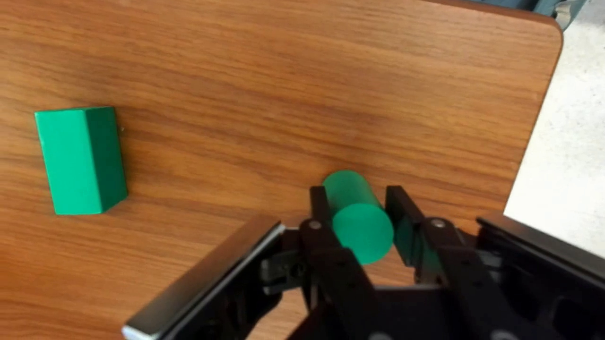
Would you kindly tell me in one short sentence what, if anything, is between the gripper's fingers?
A green cylinder is between the gripper's fingers.

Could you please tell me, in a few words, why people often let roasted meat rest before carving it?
To help keep it juicy

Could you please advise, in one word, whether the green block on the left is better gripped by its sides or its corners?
Sides

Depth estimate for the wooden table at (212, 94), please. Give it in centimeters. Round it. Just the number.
21

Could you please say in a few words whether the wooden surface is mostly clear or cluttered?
Mostly clear

